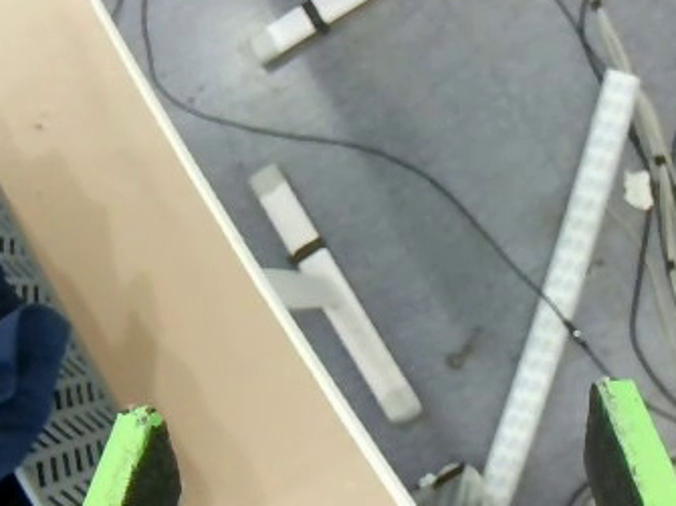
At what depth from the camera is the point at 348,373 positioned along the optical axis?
4.279ft

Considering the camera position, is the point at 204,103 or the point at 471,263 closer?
the point at 471,263

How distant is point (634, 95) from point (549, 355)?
47.9cm

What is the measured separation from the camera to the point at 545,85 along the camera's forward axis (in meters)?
1.256

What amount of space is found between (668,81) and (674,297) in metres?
0.389

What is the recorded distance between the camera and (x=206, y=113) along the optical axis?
4.528 ft

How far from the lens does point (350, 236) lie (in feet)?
4.295

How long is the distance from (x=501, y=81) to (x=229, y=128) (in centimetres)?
51.1

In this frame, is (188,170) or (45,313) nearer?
(45,313)

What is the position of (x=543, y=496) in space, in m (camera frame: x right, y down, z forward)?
(0.358, 0.433, 1.219)

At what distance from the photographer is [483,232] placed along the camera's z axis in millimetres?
1263

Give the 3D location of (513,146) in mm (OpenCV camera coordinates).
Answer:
(307, -189, 1262)

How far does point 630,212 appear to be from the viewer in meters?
1.213

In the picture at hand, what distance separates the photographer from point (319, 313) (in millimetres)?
1318

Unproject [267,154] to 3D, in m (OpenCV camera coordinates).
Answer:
(-0.131, -0.182, 1.350)

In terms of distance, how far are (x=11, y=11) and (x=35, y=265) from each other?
183mm

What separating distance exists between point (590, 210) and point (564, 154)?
0.377 ft

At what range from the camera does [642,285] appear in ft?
3.952

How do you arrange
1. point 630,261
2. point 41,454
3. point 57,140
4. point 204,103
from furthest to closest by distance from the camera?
1. point 204,103
2. point 630,261
3. point 57,140
4. point 41,454

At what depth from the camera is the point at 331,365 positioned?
131.2cm

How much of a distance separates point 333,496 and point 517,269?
905 millimetres

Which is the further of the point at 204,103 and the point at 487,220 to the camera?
the point at 204,103

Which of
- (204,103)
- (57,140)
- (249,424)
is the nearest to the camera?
(249,424)
